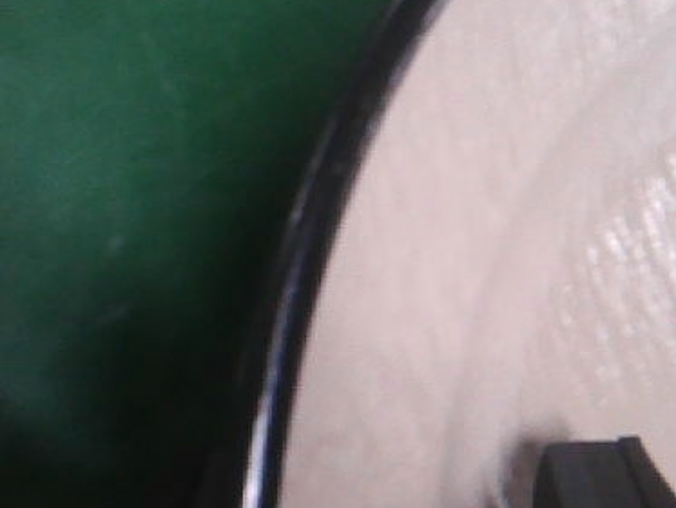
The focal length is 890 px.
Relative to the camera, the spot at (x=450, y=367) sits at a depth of 11 centimetres.
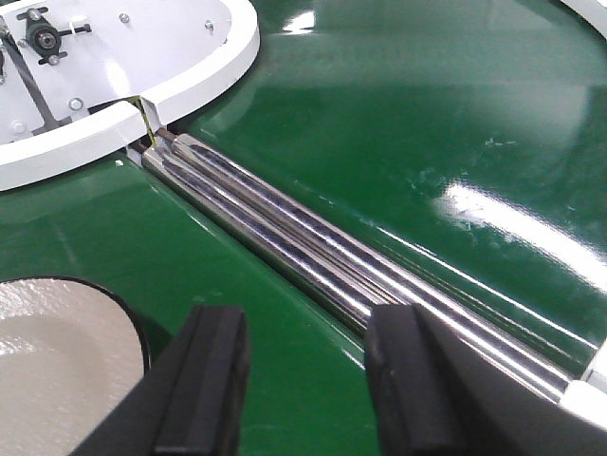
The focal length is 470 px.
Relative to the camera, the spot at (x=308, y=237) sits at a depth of 44 centimetres.
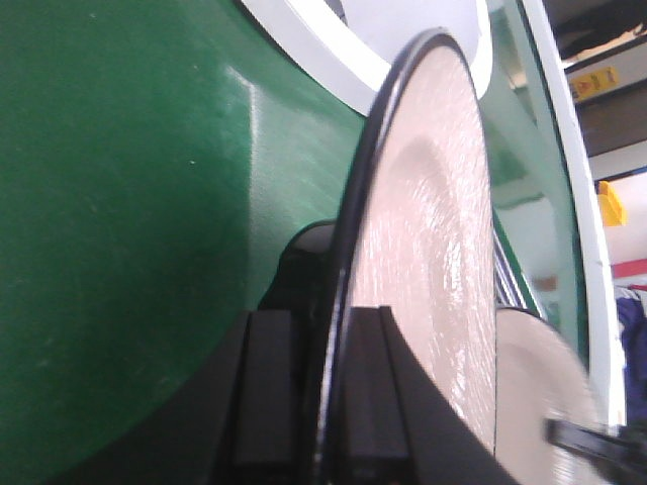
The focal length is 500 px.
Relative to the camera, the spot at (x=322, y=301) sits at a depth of 10 centimetres.
